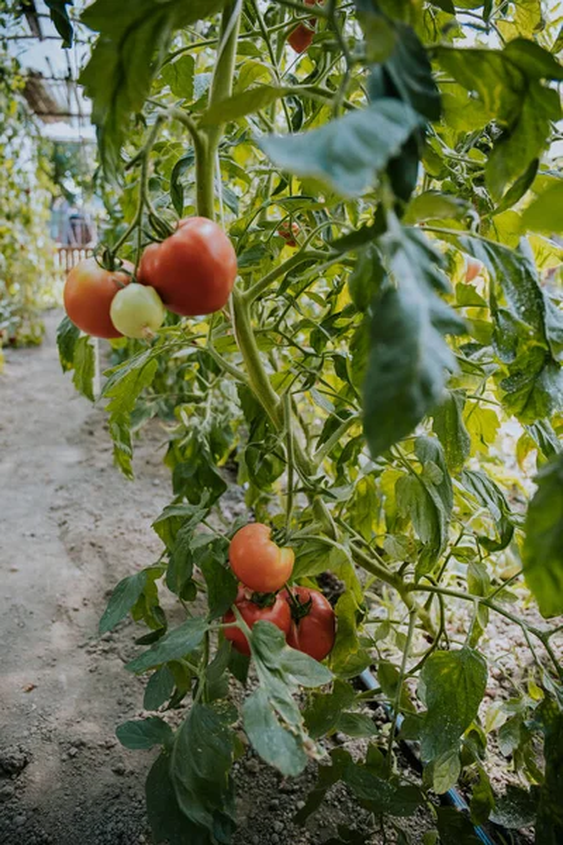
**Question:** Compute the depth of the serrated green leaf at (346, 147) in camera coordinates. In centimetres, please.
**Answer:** 44.8 centimetres

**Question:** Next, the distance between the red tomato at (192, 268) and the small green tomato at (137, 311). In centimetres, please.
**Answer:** 5.3 centimetres

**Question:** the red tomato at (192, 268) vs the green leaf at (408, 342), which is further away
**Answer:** the red tomato

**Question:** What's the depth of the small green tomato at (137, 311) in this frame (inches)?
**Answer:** 24.2 inches

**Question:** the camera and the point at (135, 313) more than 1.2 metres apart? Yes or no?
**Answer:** no

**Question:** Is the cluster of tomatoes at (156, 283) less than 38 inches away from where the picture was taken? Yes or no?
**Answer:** yes

